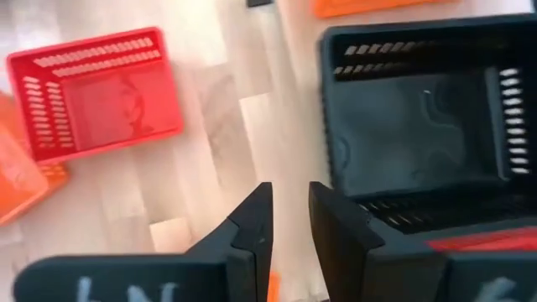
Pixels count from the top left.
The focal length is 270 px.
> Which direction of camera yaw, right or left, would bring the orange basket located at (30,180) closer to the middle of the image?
Left
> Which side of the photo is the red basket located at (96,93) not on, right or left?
Right
